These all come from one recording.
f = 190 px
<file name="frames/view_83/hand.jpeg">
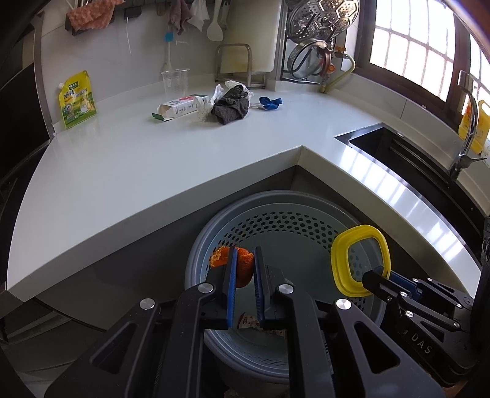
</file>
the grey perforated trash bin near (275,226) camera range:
13.1 inches.
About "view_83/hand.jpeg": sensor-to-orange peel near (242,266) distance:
4.3 inches.
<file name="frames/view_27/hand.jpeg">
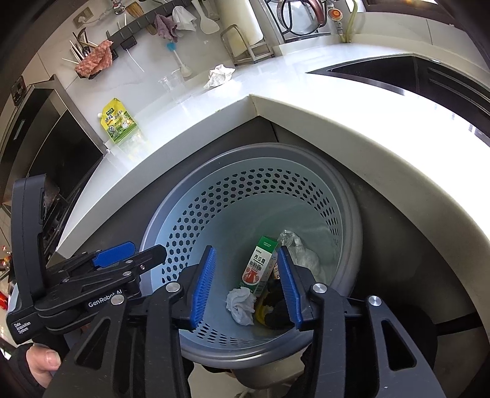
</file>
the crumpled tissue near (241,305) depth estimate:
12.5 inches.
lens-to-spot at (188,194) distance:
11.2 inches.
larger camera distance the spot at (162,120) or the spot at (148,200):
The spot at (162,120).
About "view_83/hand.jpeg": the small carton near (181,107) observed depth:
13.0 inches.
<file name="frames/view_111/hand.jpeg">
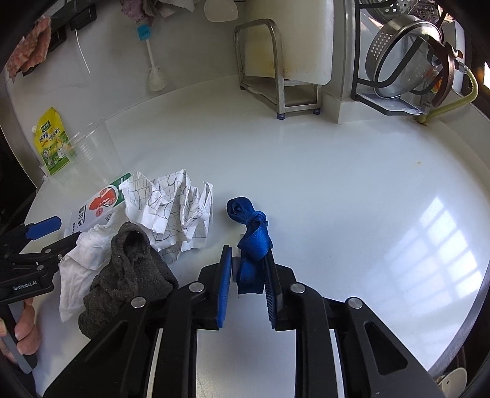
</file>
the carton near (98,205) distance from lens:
6.2 inches.
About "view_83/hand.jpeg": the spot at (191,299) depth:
2.6 inches.
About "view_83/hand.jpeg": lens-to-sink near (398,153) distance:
18.6 inches.
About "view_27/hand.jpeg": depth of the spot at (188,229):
11.9 inches.
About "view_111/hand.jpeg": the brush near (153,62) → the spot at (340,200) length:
18.1 inches.
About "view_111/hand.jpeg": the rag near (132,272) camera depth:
3.4 inches.
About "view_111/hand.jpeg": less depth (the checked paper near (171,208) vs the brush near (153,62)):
The checked paper.
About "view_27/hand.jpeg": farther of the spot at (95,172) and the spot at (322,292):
The spot at (95,172).
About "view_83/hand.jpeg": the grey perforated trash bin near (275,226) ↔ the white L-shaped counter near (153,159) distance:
9.1 inches.
